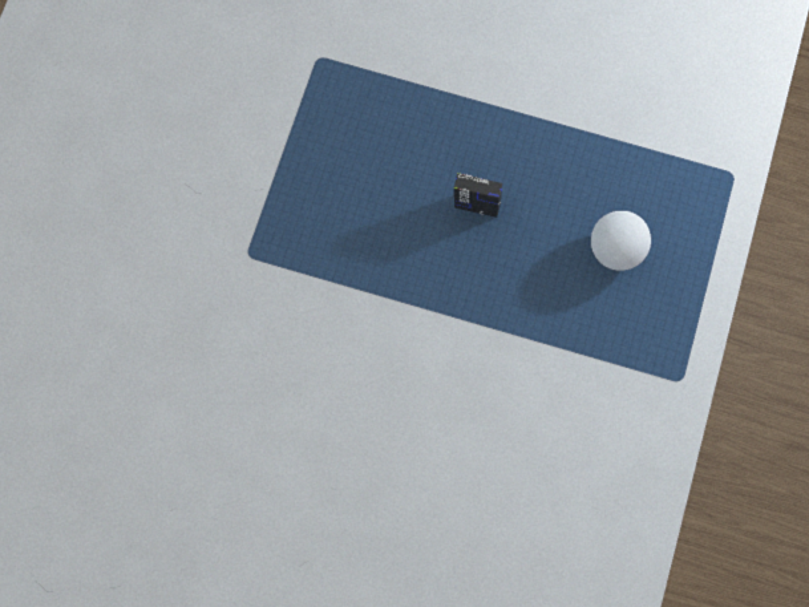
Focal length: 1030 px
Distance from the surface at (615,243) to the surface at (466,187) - 148 millimeters
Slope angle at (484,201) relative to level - 89°
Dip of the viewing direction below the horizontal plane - 76°
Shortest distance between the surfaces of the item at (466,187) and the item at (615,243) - 93 millimeters
